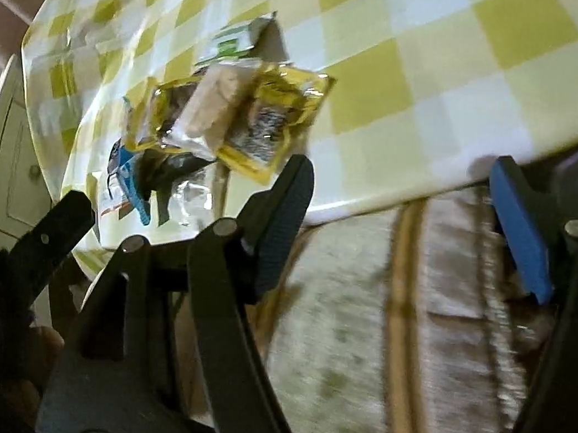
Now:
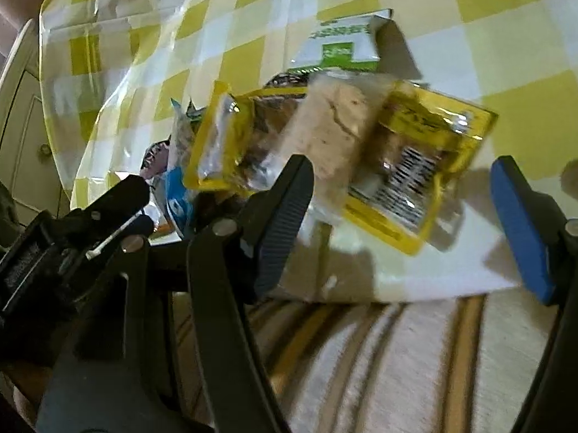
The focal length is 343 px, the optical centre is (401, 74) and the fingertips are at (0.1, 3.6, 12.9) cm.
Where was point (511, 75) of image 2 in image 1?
[348, 47]
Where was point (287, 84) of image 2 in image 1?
[198, 75]
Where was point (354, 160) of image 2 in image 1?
[228, 119]
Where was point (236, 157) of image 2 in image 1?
[157, 125]
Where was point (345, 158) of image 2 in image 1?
[220, 116]
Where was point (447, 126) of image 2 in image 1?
[296, 91]
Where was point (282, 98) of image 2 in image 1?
[190, 84]
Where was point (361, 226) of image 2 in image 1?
[232, 165]
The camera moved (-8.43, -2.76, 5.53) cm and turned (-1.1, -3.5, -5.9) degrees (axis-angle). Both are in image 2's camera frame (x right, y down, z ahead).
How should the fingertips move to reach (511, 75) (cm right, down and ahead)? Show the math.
Same point in image 1: (348, 47)
Lens distortion: small
With the camera's turn undone = (348, 47) rotated by (1.1, 3.5, 5.9) degrees = (373, 36)
Shift in x = 373 - 511 = -138 px
Pixels from centre = 373 - 401 = -28 px
Depth = (focal length * move right - pixels from centre * move ahead) / shift = (343 * (-8.43) - (-28) * 5.53) / (-138) = (-2891.49 - (-154.84)) / (-138) = -2736.65 / (-138) = 19.8 cm
Right of the camera: about 6.6 cm
Down from the camera: about 0.0 cm
Offset = (right, down, depth) - fingertips = (6.6, 0.0, 19.8) - (0.1, 3.6, 12.9) = (6.5, -3.6, 6.9) cm
Would the fingertips close on that exact spot? no
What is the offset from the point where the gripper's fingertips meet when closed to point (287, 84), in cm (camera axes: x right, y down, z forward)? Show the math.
Same point in image 1: (198, 75)
Lens distortion: too large to triangulate
Depth by eye: about 20.1 cm
Right of the camera: about -7.0 cm
Down from the camera: about 0.6 cm
Offset = (right, down, depth) - fingertips = (-7.0, 0.6, 20.1) - (0.1, 3.6, 12.9) = (-7.1, -3.0, 7.2) cm
Would the fingertips close on that exact spot? no
